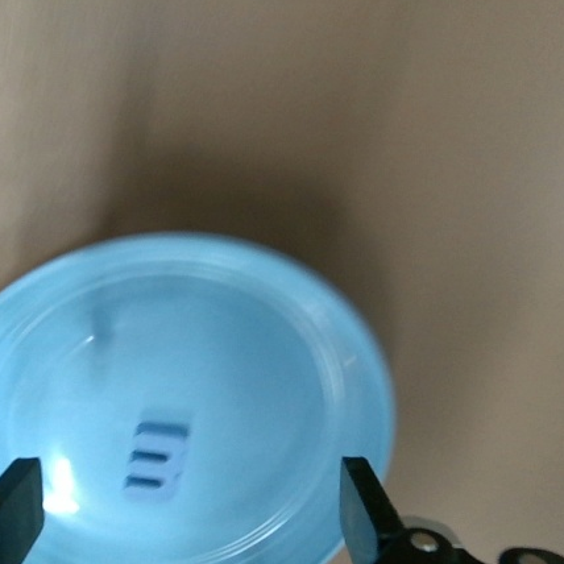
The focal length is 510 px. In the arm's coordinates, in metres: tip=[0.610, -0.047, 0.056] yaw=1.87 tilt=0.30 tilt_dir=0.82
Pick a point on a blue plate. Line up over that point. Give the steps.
Blue plate: at (235, 338)
Going straight down, the gripper lands at: (179, 374)
Gap right in the image ≈ 0.025 m
Gap up in the image ≈ 0.015 m
Image right, in the arm's axes = (cos(yaw), sin(yaw)) = (cos(1.87), sin(1.87)) = (-0.295, 0.956)
Image up, in the arm's axes = (-sin(yaw), cos(yaw)) = (-0.956, -0.295)
Move = gap right · image right + gap up · image up = 0.025 · (-0.295, 0.956) + 0.015 · (-0.956, -0.295) = (-0.022, 0.019) m
Target = tip + move = (0.610, -0.047) + (-0.022, 0.019) = (0.588, -0.028) m
Distance to move = √((-0.022)² + 0.019²) = 0.029 m
Lined up already (within 0.02 m)? 0.029 ≥ 0.02, so no
